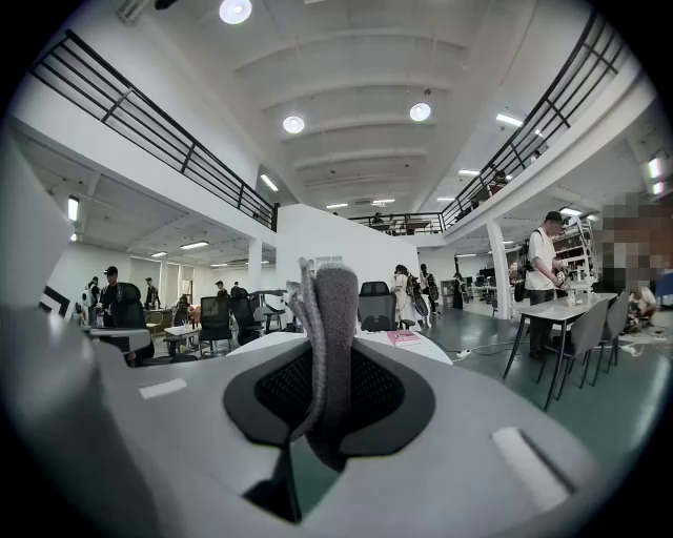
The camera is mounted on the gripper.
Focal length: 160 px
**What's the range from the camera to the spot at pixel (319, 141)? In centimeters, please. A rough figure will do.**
Its depth is about 517 cm.

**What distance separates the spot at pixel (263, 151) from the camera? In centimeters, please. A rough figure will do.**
Estimated at 416 cm.

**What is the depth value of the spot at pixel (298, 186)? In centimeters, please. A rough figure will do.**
It's roughly 685 cm from the lens.

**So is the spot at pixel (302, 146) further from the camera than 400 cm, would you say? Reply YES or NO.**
YES

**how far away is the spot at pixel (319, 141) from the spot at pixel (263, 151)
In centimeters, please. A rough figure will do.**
Approximately 224 cm.

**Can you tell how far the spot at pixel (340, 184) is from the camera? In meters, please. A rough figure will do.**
Roughly 7.51 m from the viewpoint.

